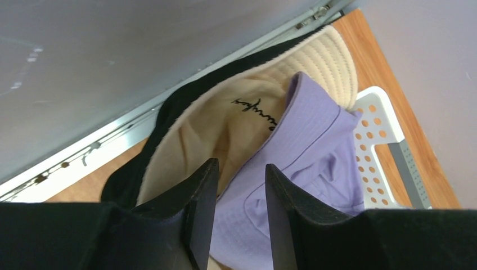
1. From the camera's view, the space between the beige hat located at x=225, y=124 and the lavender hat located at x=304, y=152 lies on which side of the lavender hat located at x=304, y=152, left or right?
left
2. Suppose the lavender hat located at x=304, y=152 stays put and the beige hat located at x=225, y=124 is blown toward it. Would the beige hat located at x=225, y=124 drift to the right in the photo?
yes
